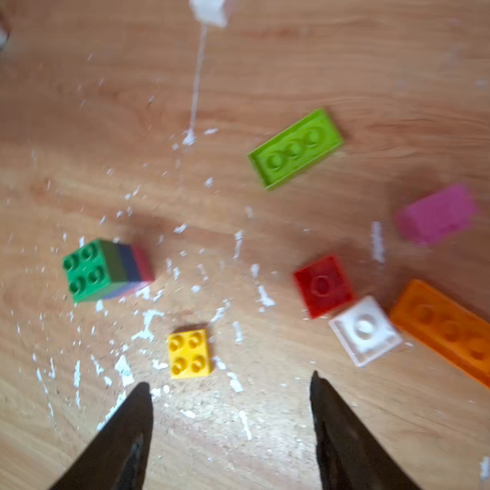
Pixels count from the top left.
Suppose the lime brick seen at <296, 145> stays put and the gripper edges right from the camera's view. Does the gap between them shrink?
yes
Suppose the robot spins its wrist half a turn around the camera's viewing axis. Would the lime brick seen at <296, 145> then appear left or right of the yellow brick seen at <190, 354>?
left
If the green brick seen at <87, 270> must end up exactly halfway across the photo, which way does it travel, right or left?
right
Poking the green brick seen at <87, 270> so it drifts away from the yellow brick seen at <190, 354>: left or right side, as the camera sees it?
right
